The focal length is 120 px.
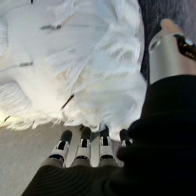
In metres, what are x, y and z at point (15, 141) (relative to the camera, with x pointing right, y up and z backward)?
(-0.213, -0.114, -0.313)

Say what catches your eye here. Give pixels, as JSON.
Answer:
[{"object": "dark sofa fabric", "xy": [160, 12]}]

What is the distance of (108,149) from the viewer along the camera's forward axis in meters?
0.108

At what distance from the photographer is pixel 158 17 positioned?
7.57 inches

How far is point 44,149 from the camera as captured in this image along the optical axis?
35.6 cm

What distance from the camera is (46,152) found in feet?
1.177

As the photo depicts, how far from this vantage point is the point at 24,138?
0.326 meters

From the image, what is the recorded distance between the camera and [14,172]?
0.302m

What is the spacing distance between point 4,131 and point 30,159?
4.11 inches

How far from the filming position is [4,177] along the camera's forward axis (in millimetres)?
285

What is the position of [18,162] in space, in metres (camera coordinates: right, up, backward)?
(-0.204, -0.166, -0.311)

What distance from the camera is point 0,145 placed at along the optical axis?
29.0 centimetres
